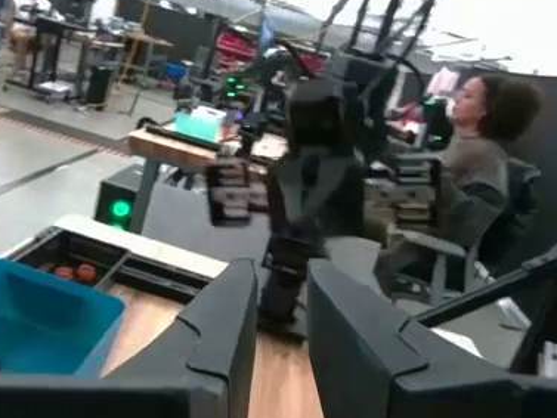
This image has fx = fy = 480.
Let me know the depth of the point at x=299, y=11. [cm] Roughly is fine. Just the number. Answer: 477
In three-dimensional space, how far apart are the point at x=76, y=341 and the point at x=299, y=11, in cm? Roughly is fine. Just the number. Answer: 476
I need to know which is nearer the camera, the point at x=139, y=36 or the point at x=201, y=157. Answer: point at x=201, y=157
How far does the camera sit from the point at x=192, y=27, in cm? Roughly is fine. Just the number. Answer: 492
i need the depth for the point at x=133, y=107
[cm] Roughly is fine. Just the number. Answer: 528
